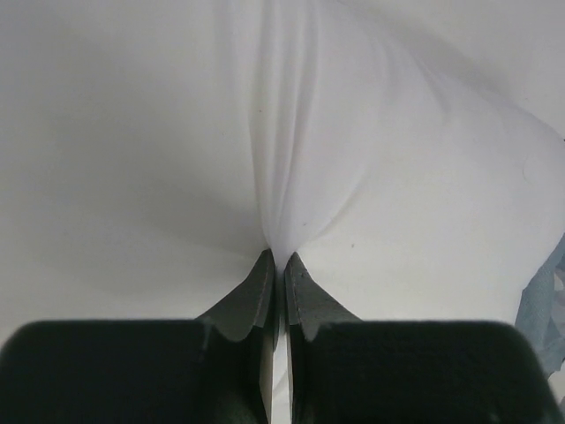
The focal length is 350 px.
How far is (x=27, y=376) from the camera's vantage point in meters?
0.031

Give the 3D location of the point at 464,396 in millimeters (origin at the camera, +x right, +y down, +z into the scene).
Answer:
(16, 15, 30)

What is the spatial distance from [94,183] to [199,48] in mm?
83

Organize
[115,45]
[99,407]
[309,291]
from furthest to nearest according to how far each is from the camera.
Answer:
1. [115,45]
2. [309,291]
3. [99,407]

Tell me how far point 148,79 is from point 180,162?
0.135ft

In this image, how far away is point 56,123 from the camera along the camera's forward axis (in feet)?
0.519

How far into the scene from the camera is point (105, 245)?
173mm

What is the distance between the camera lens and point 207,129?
17.7 centimetres

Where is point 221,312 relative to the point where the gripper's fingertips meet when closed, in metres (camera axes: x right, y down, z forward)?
(-0.013, 0.005, -0.067)

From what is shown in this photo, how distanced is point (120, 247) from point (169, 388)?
16.3 centimetres

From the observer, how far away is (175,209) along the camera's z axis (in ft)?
0.588

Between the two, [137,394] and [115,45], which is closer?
[137,394]

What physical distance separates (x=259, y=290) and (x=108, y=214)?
11.0cm

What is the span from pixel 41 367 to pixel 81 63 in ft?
0.538

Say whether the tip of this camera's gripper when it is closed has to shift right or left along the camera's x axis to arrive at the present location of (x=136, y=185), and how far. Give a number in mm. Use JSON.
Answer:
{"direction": "left", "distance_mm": 72}

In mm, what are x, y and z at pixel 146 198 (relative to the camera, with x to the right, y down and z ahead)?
(-70, -10, 173)

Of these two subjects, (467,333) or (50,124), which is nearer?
(467,333)

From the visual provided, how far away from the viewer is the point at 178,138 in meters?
0.172

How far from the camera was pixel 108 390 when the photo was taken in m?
0.030

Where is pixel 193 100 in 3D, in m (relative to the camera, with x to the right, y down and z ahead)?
(-0.045, -0.058, 0.172)

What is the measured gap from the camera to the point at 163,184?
0.174 metres

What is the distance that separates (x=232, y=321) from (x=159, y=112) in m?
0.128

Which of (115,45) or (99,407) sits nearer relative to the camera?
(99,407)

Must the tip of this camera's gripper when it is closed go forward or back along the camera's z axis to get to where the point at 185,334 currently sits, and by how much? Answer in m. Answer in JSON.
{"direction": "back", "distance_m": 0.116}

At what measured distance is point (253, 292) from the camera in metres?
0.096

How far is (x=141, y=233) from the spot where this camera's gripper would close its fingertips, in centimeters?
7.7

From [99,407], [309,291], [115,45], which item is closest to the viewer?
[99,407]
